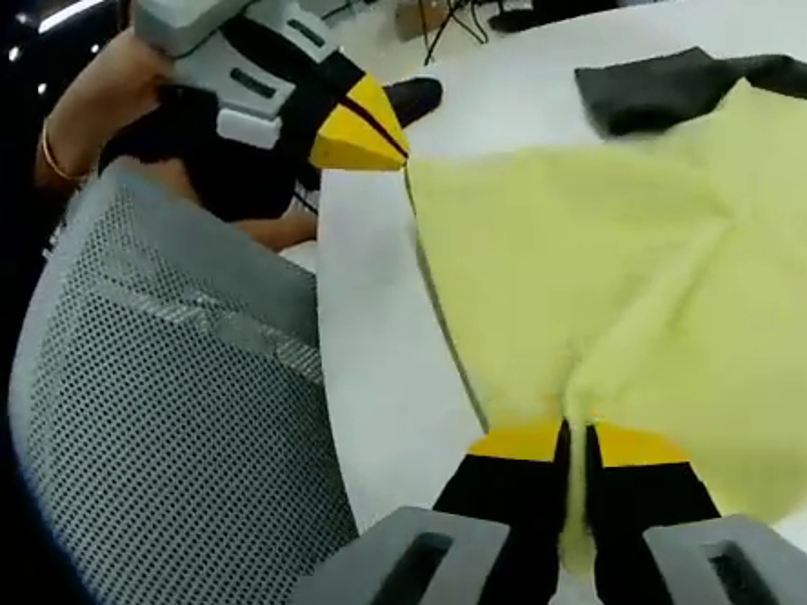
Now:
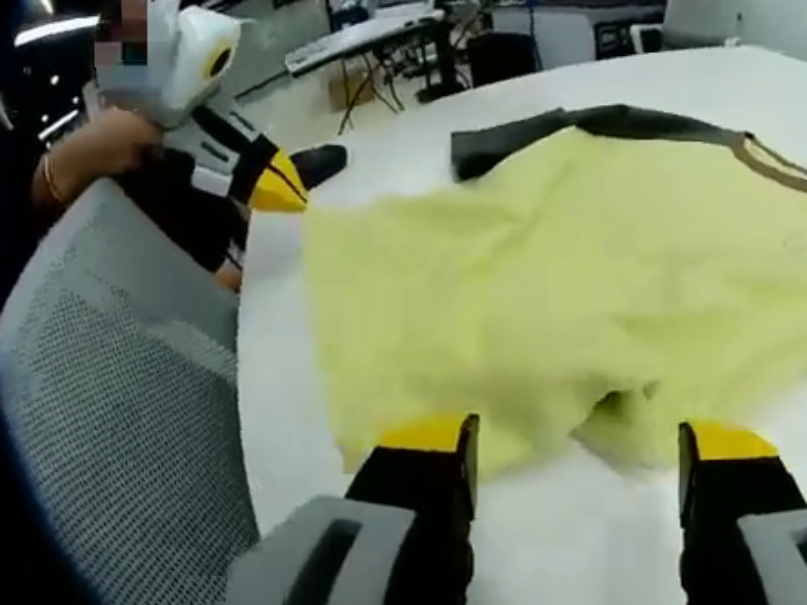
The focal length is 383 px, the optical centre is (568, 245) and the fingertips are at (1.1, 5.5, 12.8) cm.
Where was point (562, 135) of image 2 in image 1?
[739, 88]
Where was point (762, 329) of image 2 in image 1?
out of view
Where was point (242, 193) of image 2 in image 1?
[300, 144]
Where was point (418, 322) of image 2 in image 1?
[585, 318]
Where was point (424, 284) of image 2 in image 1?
[589, 269]
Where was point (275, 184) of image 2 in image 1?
[351, 129]
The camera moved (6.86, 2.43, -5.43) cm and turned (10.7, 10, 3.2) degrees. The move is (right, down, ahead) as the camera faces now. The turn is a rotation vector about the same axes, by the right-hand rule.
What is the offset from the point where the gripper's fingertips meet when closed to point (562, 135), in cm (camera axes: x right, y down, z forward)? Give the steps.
In image 1: (739, 88)
Lens distortion: too large to triangulate
Depth by eye ≈ 33.2 cm
Right of the camera ≈ -0.6 cm
Down from the camera ≈ -9.8 cm
Offset = (right, down, depth) − fingertips = (-0.6, -9.8, 33.2) − (1.1, 5.5, 12.8) = (-1.7, -15.3, 20.4) cm
Between the fingers? no
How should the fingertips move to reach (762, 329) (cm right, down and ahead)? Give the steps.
In image 1: out of view, so can't triangulate
Depth by eye ≈ 18.4 cm
Right of the camera ≈ 10.4 cm
Down from the camera ≈ 4.6 cm
Offset = (right, down, depth) − fingertips = (10.4, 4.6, 18.4) − (1.1, 5.5, 12.8) = (9.3, -0.9, 5.6) cm
Between the fingers? no
